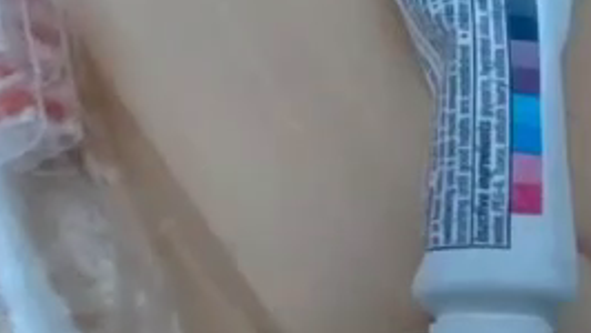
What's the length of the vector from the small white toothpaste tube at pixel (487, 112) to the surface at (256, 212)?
around 4.1 cm
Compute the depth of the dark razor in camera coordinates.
not in this picture
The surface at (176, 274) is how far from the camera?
around 11.7 cm
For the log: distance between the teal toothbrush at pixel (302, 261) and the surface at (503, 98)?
no teal toothbrush in view
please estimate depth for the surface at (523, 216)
around 9.2 cm
